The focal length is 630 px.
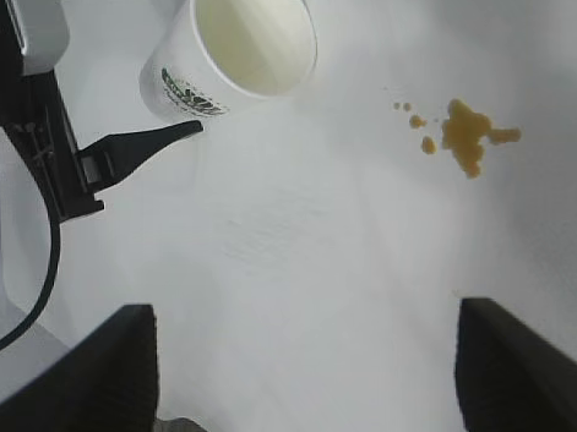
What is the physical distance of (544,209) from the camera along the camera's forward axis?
0.934 ft

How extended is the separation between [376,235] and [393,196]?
2.6 centimetres

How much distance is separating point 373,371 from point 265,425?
106 mm

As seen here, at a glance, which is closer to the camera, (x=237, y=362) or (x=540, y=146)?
(x=540, y=146)

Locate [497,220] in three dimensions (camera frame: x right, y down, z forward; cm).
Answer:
(10.0, 0.2, 30.1)

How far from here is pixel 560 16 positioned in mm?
268

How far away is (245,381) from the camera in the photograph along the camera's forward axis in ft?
1.455

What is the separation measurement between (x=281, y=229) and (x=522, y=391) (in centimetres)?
31.6

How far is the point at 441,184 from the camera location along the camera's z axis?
1.049 ft

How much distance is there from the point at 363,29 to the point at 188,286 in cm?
24.1

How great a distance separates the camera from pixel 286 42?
1.254 ft

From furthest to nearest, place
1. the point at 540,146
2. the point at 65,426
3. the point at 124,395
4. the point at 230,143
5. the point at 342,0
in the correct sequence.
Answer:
the point at 230,143
the point at 342,0
the point at 540,146
the point at 124,395
the point at 65,426

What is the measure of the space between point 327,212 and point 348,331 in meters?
0.071

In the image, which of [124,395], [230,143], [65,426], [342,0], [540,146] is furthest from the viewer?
[230,143]

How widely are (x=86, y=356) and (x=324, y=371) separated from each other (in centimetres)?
30.7

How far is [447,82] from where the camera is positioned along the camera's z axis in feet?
1.016

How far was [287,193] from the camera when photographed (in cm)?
40.0

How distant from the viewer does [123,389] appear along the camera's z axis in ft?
0.336

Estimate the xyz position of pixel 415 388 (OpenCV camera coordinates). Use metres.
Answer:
(0.069, 0.094, 0.347)

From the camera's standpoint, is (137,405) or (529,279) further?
(529,279)

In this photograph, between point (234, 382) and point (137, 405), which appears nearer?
point (137, 405)

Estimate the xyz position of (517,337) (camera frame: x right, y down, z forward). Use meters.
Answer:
(0.037, 0.019, 0.102)

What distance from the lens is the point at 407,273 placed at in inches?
13.47
